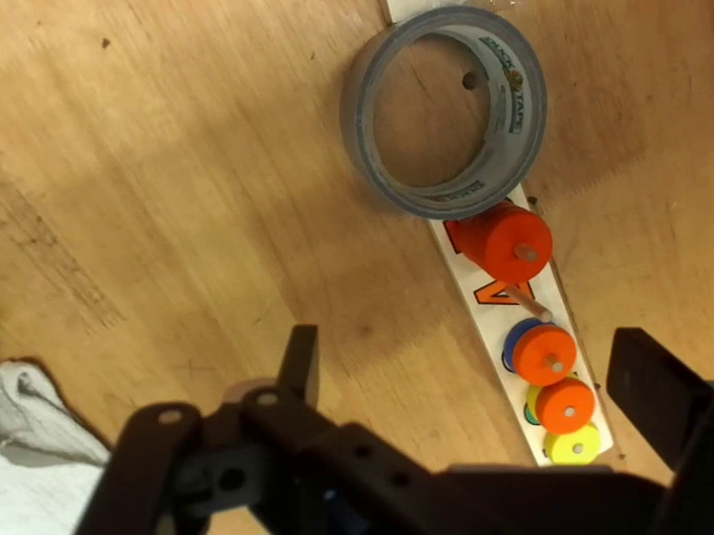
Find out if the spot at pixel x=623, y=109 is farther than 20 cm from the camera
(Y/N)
Y
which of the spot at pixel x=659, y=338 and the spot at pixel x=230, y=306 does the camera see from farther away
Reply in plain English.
The farther one is the spot at pixel x=659, y=338.
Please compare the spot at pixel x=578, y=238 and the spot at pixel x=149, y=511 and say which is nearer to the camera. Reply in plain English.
The spot at pixel x=149, y=511 is closer.
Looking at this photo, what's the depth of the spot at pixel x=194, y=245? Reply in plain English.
The camera is 28.2 cm from the spot at pixel x=194, y=245.
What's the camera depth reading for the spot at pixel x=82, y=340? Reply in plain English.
Depth: 28.7 cm.
